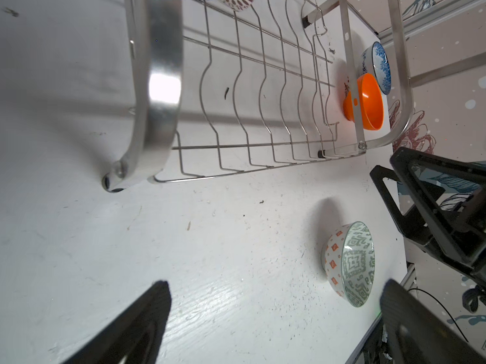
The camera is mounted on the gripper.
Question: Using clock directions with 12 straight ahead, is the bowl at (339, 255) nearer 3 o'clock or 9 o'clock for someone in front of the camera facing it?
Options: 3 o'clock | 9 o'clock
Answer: 9 o'clock

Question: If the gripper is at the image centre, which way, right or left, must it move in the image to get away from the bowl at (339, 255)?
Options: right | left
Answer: left

